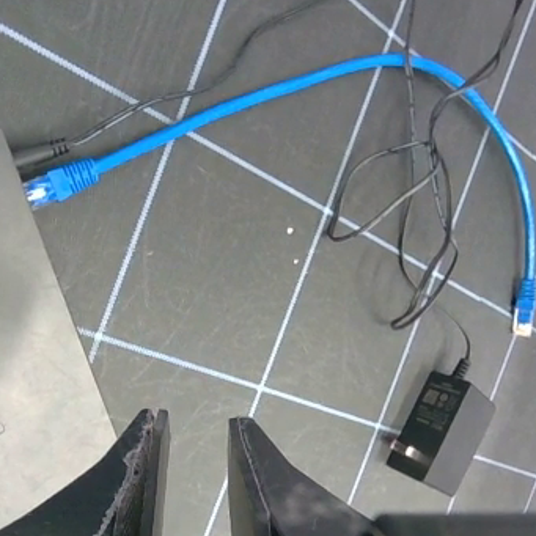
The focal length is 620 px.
Work out how far left or right the blue plug @ column 60, row 184 is from the claw. [m] 0.058 m left
Teleop check — nudging the hand 0.066 m forward, would it still be short of the blue plug @ column 60, row 184? (yes/no) Yes
Along the direction of approach, how far does the thin black lead @ column 44, row 151 lie ahead of the tips? [m] 0.143 m
Lateral offset direction of the thin black lead @ column 44, row 151 relative to the TCP: left or right? Left
